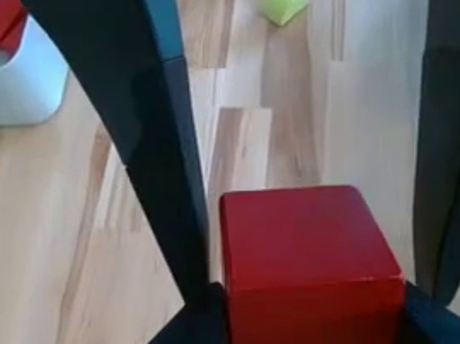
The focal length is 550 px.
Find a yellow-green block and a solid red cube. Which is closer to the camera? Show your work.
Yellow-green block: pixel (285, 0), depth: about 48.1 cm
Solid red cube: pixel (312, 271), depth: about 9.4 cm
Comparison: 9.4 < 48.1
Closer to the camera: solid red cube
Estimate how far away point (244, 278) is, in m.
0.093
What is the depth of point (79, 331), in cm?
39.9
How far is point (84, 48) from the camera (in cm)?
8.9
